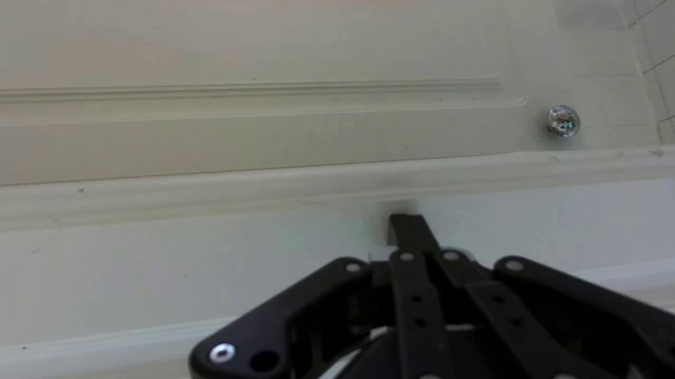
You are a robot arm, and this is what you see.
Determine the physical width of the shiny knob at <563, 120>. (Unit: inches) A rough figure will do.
1 in
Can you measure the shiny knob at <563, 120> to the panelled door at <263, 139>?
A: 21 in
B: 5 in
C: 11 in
C
